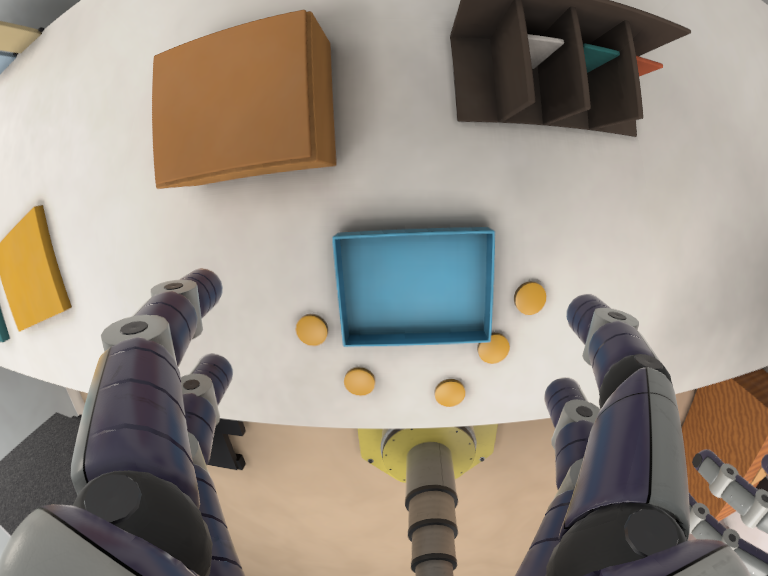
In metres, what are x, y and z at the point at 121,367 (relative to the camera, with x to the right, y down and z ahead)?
(-0.075, 0.023, 0.076)

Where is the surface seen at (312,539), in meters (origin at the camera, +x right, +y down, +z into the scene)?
(-0.430, 1.513, 1.648)

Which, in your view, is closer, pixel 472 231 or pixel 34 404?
pixel 472 231

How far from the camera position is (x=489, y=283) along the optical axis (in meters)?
0.34

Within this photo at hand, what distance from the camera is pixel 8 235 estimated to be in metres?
0.37

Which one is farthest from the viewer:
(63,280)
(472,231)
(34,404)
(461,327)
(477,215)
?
(34,404)

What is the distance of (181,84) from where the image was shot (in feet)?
0.78

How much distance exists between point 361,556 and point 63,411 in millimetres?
2043

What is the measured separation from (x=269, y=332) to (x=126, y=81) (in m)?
0.40

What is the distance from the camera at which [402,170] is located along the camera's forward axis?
334 mm

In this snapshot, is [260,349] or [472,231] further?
[260,349]

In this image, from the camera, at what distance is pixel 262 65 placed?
9.15 inches

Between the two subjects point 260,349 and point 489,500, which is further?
point 489,500

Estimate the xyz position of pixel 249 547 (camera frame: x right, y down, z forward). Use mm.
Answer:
(-931, 1796, 1770)

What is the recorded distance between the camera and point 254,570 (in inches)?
74.93

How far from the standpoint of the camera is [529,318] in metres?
0.37

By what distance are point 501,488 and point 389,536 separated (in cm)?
70.6

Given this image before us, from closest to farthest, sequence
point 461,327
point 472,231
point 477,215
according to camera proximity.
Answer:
point 472,231
point 477,215
point 461,327

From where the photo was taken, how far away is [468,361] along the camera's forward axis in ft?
1.29

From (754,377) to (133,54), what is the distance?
227.5cm

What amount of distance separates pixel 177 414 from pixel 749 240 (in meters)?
0.68

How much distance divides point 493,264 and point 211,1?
461 mm

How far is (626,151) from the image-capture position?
0.30 m
